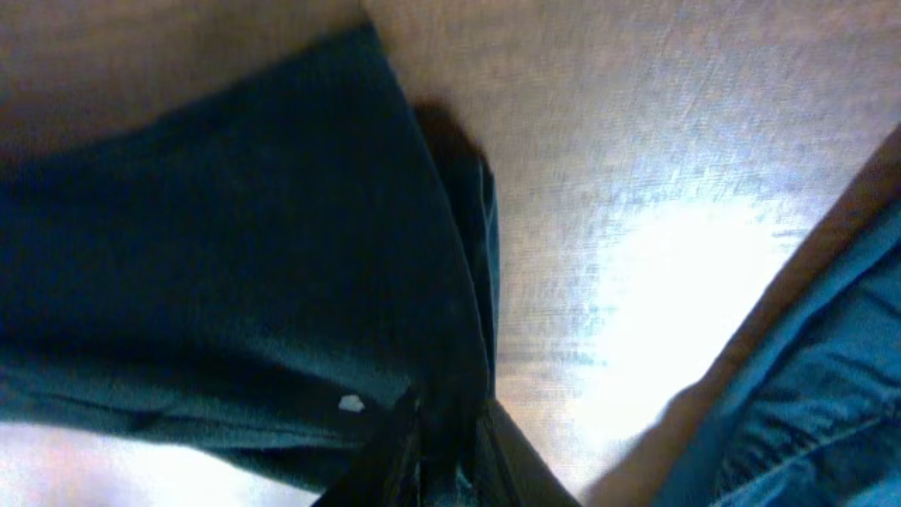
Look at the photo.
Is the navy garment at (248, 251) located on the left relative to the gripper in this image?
yep
